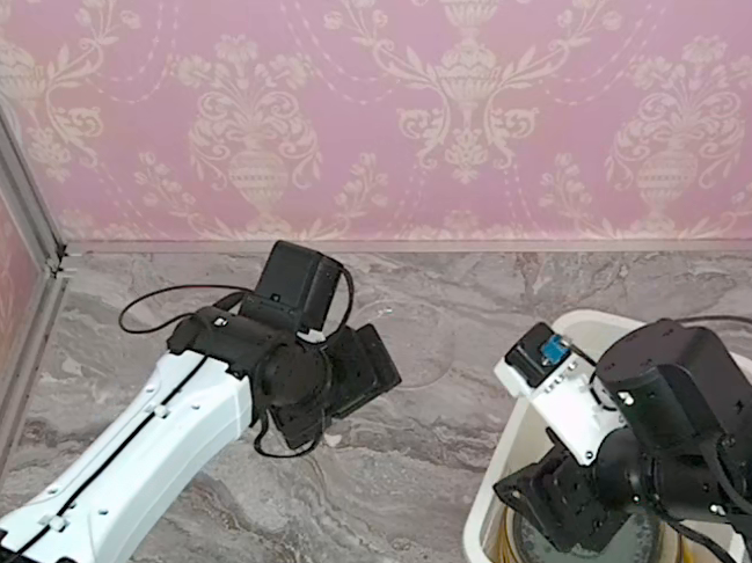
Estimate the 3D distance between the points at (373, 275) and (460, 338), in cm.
16.7
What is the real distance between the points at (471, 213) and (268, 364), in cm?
68.2
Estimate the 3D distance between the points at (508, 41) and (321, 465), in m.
0.545
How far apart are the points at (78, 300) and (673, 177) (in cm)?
83.6
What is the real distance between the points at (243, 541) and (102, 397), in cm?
28.2
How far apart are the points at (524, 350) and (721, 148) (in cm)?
71.5
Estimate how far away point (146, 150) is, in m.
1.148
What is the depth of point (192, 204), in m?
1.215
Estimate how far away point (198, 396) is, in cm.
56.0
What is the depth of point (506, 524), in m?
0.884
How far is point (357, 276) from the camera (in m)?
1.213
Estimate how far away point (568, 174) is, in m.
1.174
